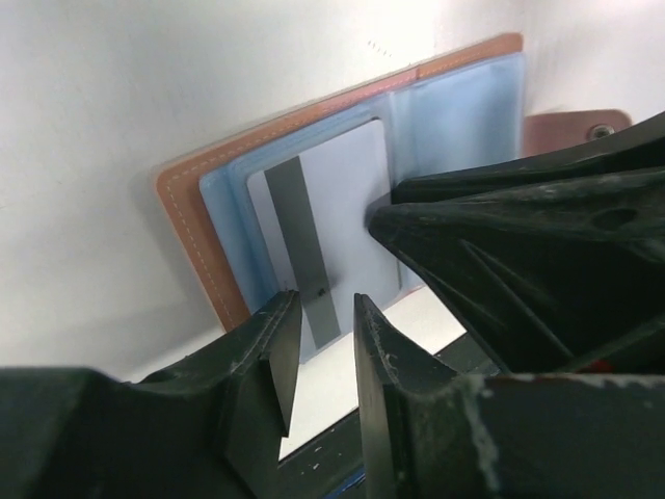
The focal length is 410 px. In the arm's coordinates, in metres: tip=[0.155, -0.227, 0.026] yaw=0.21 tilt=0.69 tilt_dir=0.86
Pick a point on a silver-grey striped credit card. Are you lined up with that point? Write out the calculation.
Silver-grey striped credit card: pixel (313, 200)
Going straight down, the gripper lands at: (309, 283)
Offset right in the image ≈ 0.002 m
Offset up in the image ≈ 0.033 m
Image right, in the arm's axes = (cos(yaw), sin(yaw)) = (cos(0.21), sin(0.21)) = (0.978, 0.208)
Image up, in the arm's axes = (-sin(yaw), cos(yaw)) = (-0.208, 0.978)
Move = offset right × image right + offset up × image up = 0.002 × (0.978, 0.208) + 0.033 × (-0.208, 0.978) = (-0.005, 0.033) m
Target = tip + move = (0.155, -0.227) + (-0.005, 0.033) = (0.150, -0.194) m
Length of the move = √((-0.005)² + 0.033²) = 0.033 m
Lined up (within 0.02 m)? 0.033 ≥ 0.02, so no
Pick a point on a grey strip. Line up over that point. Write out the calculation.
Grey strip: pixel (285, 179)
Going straight down, the gripper lands at: (309, 283)
Offset right in the image ≈ -0.008 m
Offset up in the image ≈ 0.043 m
Image right, in the arm's axes = (cos(yaw), sin(yaw)) = (cos(0.21), sin(0.21)) = (0.978, 0.208)
Image up, in the arm's axes = (-sin(yaw), cos(yaw)) = (-0.208, 0.978)
Move = offset right × image right + offset up × image up = -0.008 × (0.978, 0.208) + 0.043 × (-0.208, 0.978) = (-0.017, 0.040) m
Target = tip + move = (0.155, -0.227) + (-0.017, 0.040) = (0.138, -0.187) m
Length of the move = √((-0.017)² + 0.040²) = 0.043 m
Lined up already (within 0.02 m)? 0.043 ≥ 0.02, so no
